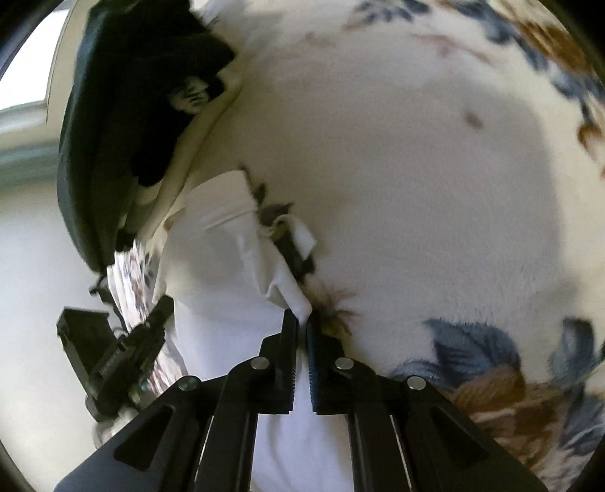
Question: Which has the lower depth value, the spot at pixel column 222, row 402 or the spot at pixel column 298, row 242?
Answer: the spot at pixel column 222, row 402

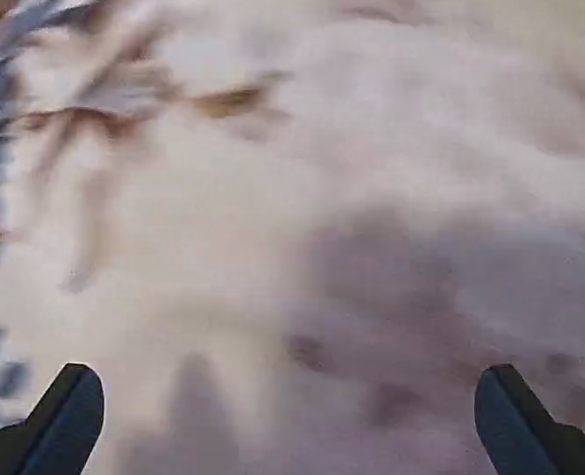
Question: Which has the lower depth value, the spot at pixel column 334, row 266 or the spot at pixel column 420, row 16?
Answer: the spot at pixel column 334, row 266

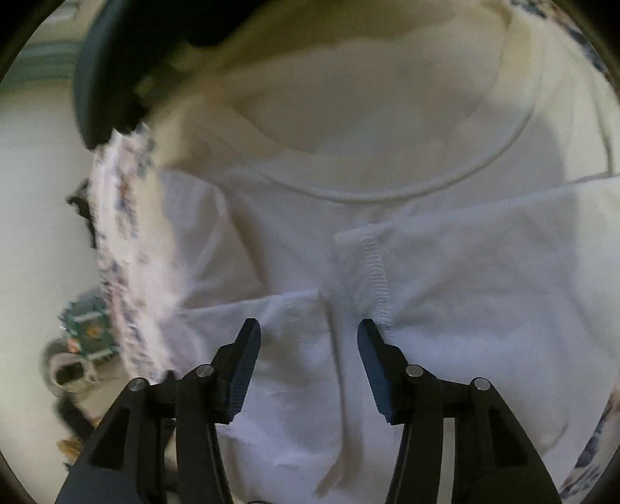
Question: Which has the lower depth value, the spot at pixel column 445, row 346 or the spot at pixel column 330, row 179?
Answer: the spot at pixel column 445, row 346

